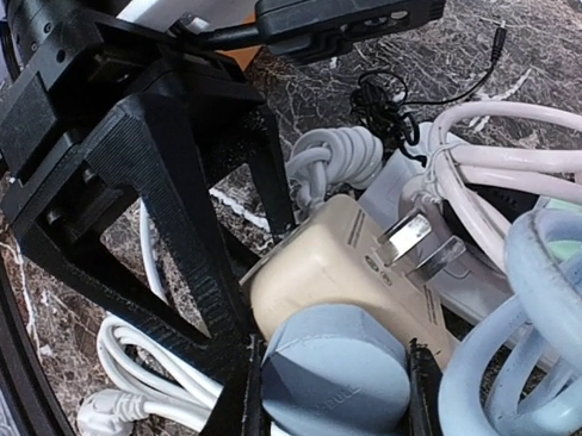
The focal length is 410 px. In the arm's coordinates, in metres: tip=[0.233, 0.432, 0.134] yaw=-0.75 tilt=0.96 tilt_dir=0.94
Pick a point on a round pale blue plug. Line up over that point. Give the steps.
Round pale blue plug: pixel (336, 375)
Where the gripper would land: (349, 368)
Offset right in the image ≈ -0.001 m
Offset up in the image ≈ -0.002 m
Image right, in the arm's axes = (cos(yaw), sin(yaw)) = (cos(-0.75), sin(-0.75)) = (0.732, -0.682)
Image up, in the arm's axes = (-sin(yaw), cos(yaw)) = (0.682, 0.732)
Move = offset right × image right + offset up × image up = -0.001 × (0.732, -0.682) + (-0.002) × (0.682, 0.732) = (-0.002, -0.001) m
Target = tip + move = (0.233, 0.432) + (-0.002, -0.001) = (0.231, 0.431) m
Distance to move = √((-0.002)² + (-0.001)²) = 0.002 m
Already lined up (within 0.02 m)? 0.002 < 0.02, so yes
